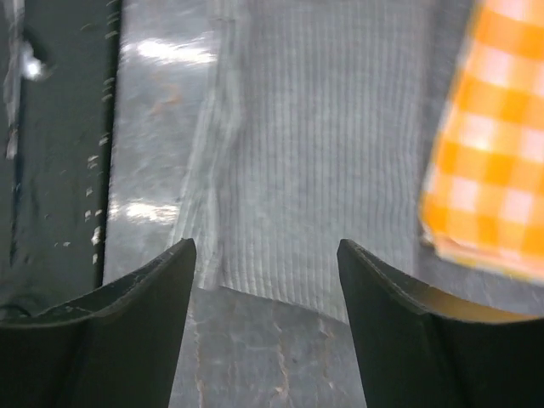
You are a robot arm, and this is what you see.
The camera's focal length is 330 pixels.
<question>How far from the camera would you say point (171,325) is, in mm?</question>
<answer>Roughly 115 mm.</answer>
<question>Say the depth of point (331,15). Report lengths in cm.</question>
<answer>Roughly 24.9 cm.</answer>
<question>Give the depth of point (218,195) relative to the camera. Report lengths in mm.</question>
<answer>Roughly 258 mm.</answer>
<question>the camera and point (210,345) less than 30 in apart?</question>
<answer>Yep.</answer>
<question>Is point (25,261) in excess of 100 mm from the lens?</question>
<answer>Yep.</answer>
